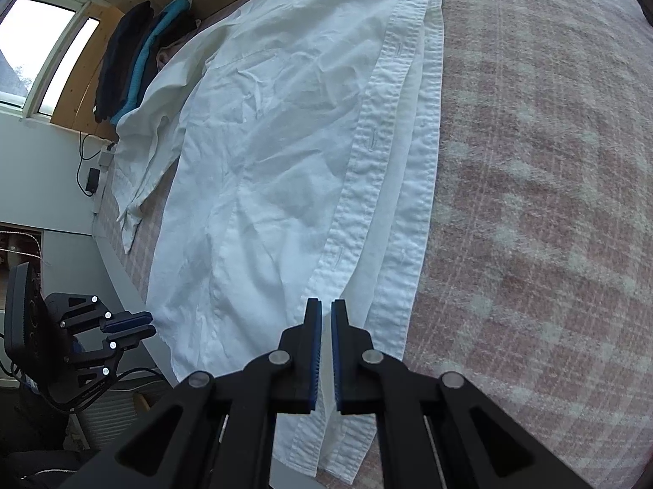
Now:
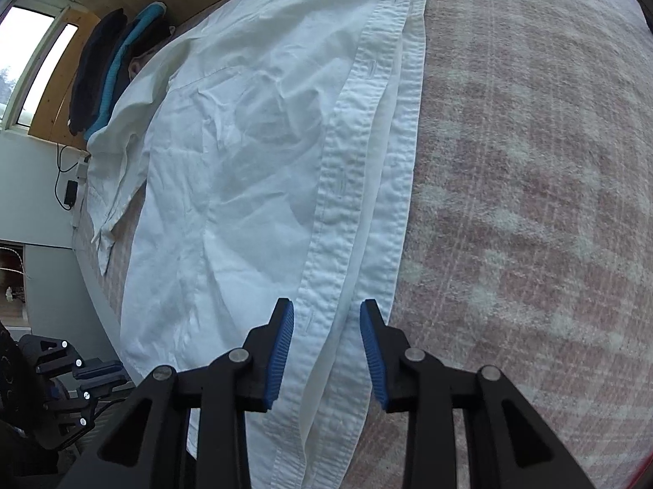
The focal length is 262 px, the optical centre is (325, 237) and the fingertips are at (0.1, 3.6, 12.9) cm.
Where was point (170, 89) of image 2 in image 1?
[209, 69]
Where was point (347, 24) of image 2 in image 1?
[376, 13]
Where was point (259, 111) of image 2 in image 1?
[299, 81]
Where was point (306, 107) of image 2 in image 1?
[343, 81]
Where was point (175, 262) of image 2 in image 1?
[205, 220]
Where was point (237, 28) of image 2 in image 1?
[273, 15]
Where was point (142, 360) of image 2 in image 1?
[167, 327]
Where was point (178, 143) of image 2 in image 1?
[218, 116]
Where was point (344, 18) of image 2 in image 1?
[372, 8]
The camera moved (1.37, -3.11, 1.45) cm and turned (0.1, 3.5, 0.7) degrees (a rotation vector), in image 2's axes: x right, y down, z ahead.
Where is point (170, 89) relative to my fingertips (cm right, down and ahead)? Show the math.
In image 1: (209, 69)
Lens distortion: too large to triangulate
Depth ≈ 20.0 cm
Right of the camera ≈ -15.8 cm
Down from the camera ≈ -15.2 cm
Offset = (right, down, depth) − fingertips = (-15.8, -15.2, 20.0) − (0.1, 3.6, 12.9) = (-15.9, -18.8, 7.1) cm
Is that point where the fingertips would close? no
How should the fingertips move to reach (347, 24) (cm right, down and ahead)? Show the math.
In image 1: (376, 13)
Lens distortion: too large to triangulate
Depth ≈ 13.8 cm
Right of the camera ≈ 1.5 cm
Down from the camera ≈ -15.0 cm
Offset = (right, down, depth) − fingertips = (1.5, -15.0, 13.8) − (0.1, 3.6, 12.9) = (1.4, -18.6, 0.9) cm
Is that point where the fingertips would close? no
